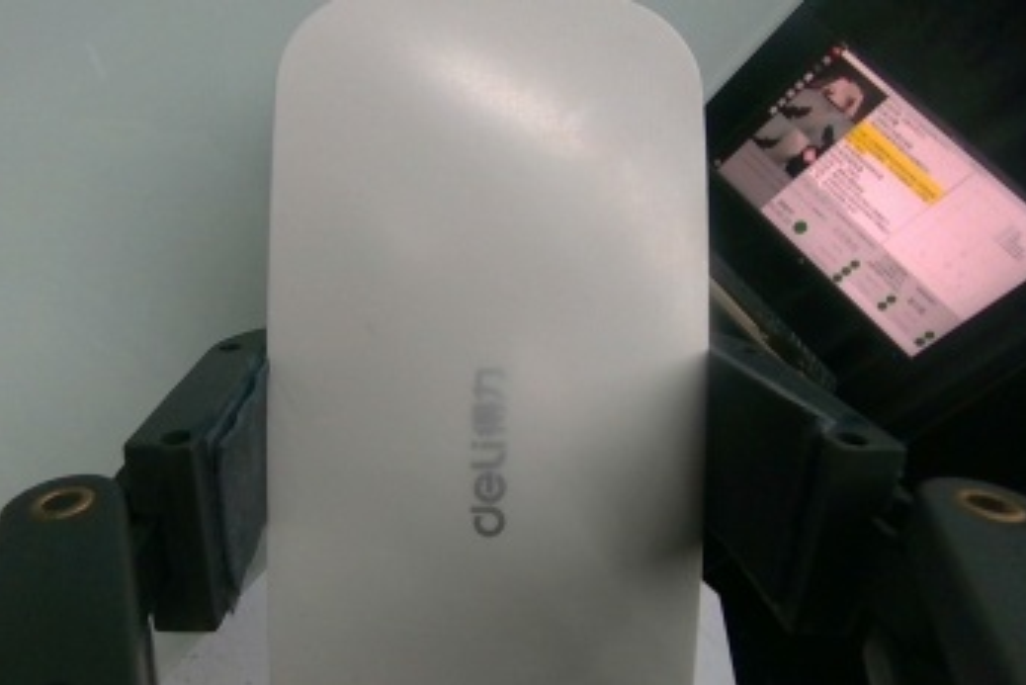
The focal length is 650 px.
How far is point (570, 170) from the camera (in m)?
0.09
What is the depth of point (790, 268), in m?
1.44
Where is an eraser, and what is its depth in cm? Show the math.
Pixel: (484, 339)
Edge pixels: (271, 355), (704, 355)
Size in the image = 704 - 271 = 433 px
Physical size ≈ 6.0 cm
Distance from the camera = focal length · physical size / size in the image = 650 · 6.0 / 433 = 9.0 cm
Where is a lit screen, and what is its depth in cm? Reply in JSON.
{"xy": [902, 194], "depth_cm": 131.7}
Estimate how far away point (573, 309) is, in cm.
8.8
